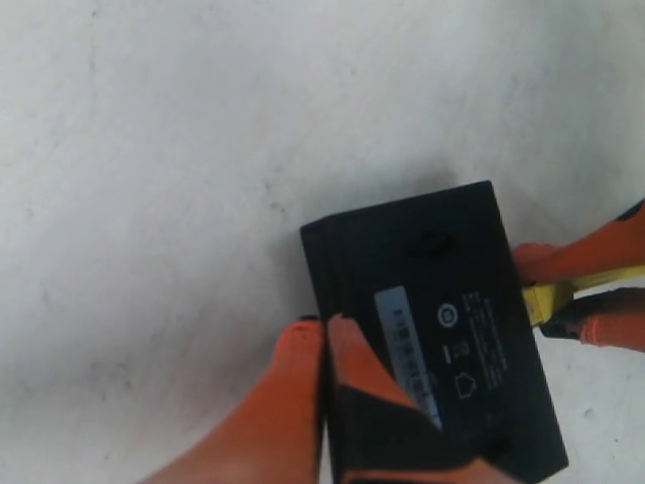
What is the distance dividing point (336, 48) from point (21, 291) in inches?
4.29

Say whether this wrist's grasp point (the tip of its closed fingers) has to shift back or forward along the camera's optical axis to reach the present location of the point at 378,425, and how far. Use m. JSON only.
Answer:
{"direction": "back", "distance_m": 0.047}

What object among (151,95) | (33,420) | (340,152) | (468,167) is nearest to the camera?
(33,420)

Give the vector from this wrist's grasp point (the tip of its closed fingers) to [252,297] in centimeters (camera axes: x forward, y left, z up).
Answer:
(1.1, 2.0, 1.1)

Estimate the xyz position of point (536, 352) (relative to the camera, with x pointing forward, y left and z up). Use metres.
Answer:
(0.141, -0.061, -0.037)

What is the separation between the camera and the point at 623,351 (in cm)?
19.1

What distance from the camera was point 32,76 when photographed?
0.120 meters

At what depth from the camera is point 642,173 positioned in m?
0.217

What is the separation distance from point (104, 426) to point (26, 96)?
0.079 metres

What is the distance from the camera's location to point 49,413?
0.357 ft

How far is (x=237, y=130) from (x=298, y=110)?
0.020m

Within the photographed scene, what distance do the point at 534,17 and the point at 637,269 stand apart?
0.117 m

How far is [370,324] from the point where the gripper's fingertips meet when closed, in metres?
0.012

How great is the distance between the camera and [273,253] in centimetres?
13.5

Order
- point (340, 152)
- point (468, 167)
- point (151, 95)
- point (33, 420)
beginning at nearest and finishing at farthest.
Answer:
1. point (33, 420)
2. point (151, 95)
3. point (340, 152)
4. point (468, 167)

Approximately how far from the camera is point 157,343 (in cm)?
11.9

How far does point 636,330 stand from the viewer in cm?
13.4

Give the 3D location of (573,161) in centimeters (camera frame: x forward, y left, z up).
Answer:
(19.7, -10.0, 2.3)

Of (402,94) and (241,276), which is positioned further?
(402,94)

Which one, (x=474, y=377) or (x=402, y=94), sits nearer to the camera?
(x=474, y=377)

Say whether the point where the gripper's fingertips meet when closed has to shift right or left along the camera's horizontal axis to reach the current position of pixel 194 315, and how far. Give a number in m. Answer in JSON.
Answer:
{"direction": "left", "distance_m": 0.033}

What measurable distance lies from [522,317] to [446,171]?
0.053 meters

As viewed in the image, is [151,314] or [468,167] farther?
[468,167]

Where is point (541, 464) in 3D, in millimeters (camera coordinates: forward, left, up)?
(135, -59, -66)

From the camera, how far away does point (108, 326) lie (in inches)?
4.53

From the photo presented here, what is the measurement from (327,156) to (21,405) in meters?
0.097

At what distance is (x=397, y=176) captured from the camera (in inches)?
6.20
